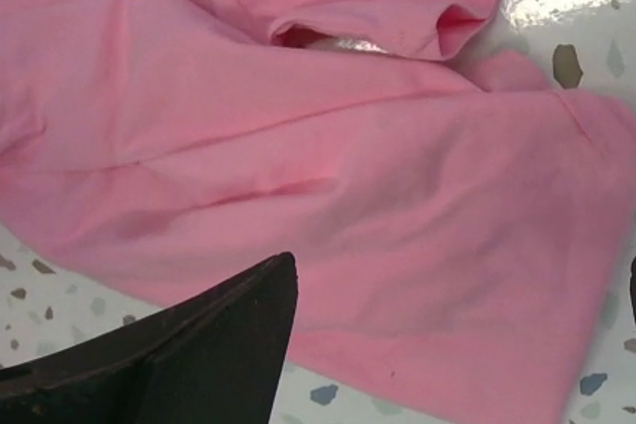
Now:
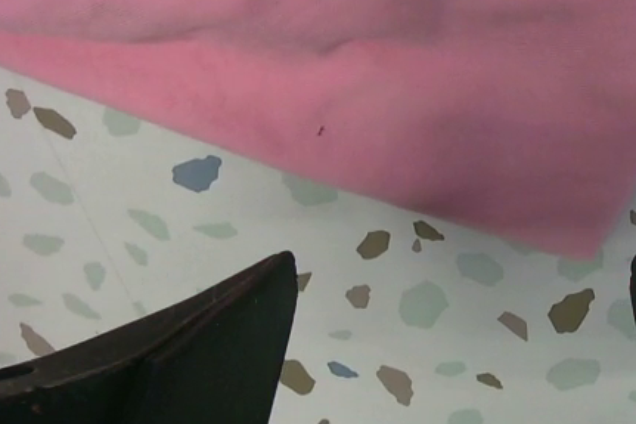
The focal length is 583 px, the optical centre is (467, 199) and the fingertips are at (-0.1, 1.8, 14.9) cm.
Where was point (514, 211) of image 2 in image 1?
[502, 419]
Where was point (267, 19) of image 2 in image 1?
[366, 323]
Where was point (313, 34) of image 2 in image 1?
[388, 329]
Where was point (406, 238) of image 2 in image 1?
out of view
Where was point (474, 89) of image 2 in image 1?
[471, 352]
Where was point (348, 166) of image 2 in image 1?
[406, 392]
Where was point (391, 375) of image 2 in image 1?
out of view
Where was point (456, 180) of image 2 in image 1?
[467, 401]
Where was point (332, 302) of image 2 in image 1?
out of view
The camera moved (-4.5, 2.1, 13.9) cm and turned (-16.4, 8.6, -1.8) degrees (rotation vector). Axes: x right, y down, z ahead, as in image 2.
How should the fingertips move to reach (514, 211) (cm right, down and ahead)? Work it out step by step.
In image 1: (502, 419)
Lens distortion: small
With the camera's turn undone = (502, 419) rotated by (16.4, -8.6, 1.8) degrees = (410, 242)
Shift in x = 410 - 514 = -104 px
Pixels from centre = 410 - 467 = -57 px
Depth = (focal length * move right - pixels from centre * move ahead) / shift = (583 * (-4.5) - (-57) * 13.9) / (-104) = (-2623.5 - (-792.3)) / (-104) = -1831.2 / (-104) = 17.6 cm
Right of the camera = (x - centre x) * depth / focal length = (514 - 467) * 17.6 / 583 = 1.4 cm
Down from the camera = (y - centre y) * depth / focal length = (211 - 199) * 17.6 / 583 = 0.4 cm
From the fingertips = (right, down, depth) - fingertips = (1.4, 0.4, 17.6) - (-0.1, 1.8, 14.9) = (1.5, -1.4, 2.7) cm
Between the fingers? no
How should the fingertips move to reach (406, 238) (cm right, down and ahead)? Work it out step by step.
In image 1: out of view, so can't triangulate
Depth by eye ≈ 18.6 cm
Right of the camera = (x - centre x) * depth / focal length = (406 - 467) * 18.6 / 583 = -1.9 cm
Down from the camera = (y - centre y) * depth / focal length = (238 - 199) * 18.6 / 583 = 1.2 cm
From the fingertips = (right, down, depth) - fingertips = (-1.9, 1.2, 18.6) - (-0.1, 1.8, 14.9) = (-1.8, -0.6, 3.7) cm
Between the fingers? no
